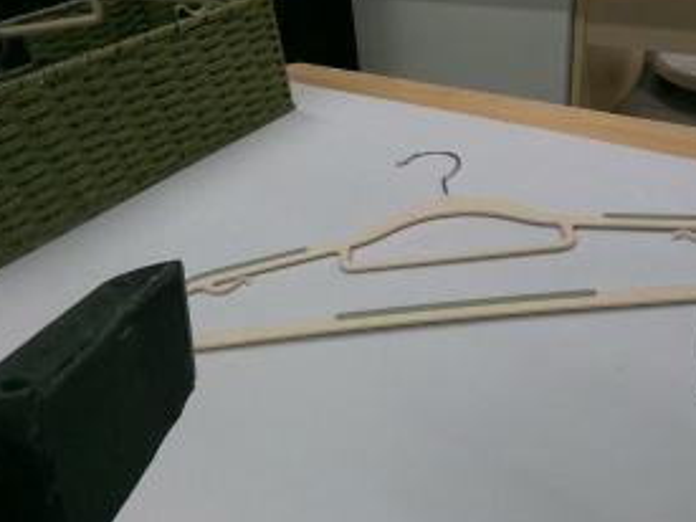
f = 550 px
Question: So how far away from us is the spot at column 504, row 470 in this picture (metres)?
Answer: 0.233 metres.

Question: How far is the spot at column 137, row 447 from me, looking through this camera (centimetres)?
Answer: 7.9 centimetres.

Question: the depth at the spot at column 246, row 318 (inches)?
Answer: 13.5 inches.

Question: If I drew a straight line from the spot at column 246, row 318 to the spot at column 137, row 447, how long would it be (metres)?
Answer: 0.267 metres.

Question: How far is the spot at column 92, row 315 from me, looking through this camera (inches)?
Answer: 3.0 inches.

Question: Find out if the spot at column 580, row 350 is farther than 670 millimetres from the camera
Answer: Nope.

